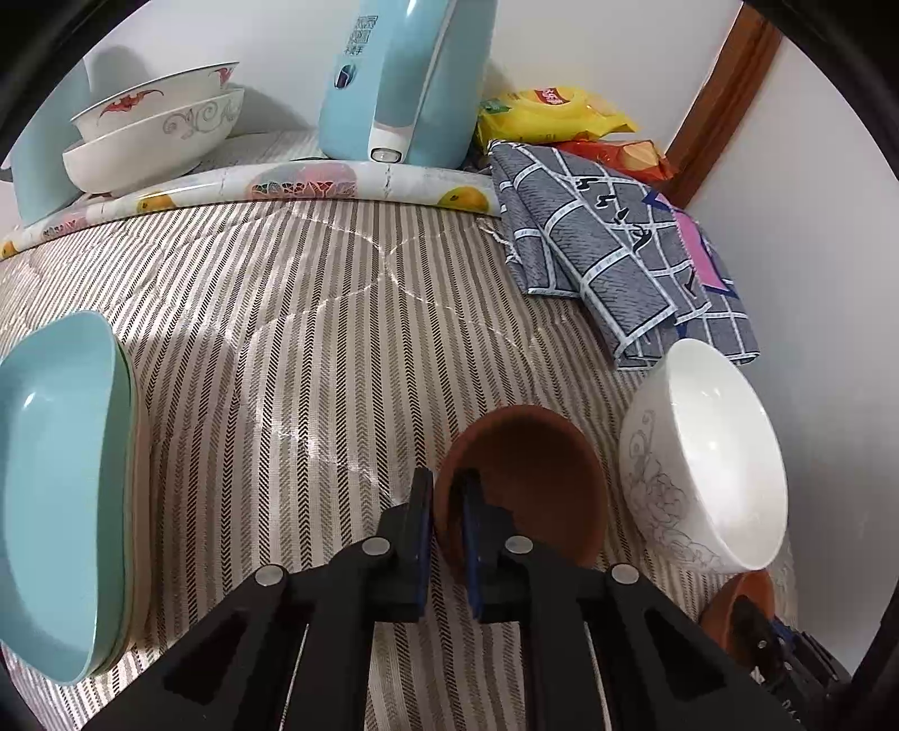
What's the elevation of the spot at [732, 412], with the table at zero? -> approximately 43mm
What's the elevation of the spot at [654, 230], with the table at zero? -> approximately 55mm
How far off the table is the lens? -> approximately 132mm
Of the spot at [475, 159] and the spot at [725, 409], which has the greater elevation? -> the spot at [725, 409]
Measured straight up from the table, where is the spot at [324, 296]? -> approximately 0mm
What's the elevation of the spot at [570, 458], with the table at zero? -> approximately 27mm
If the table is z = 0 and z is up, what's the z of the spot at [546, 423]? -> approximately 36mm
